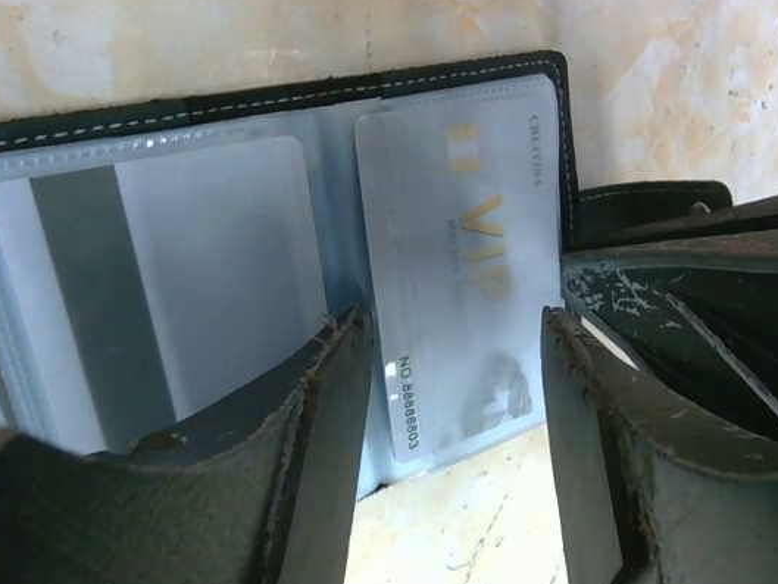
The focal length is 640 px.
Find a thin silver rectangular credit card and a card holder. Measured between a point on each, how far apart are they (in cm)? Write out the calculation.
Thin silver rectangular credit card: at (455, 152), depth ≈ 15.3 cm
Card holder: at (125, 259), depth ≈ 11.4 cm
Offset across the image ≈ 6.4 cm
Depth offset = 15.3 − 11.4 = 3.9 cm
Total distance = √(offset across the image² + depth offset²) = √(6.4² + 3.9²) = 7.5 cm
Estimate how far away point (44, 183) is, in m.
0.104
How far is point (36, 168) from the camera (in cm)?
10.3
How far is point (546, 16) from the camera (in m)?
0.172
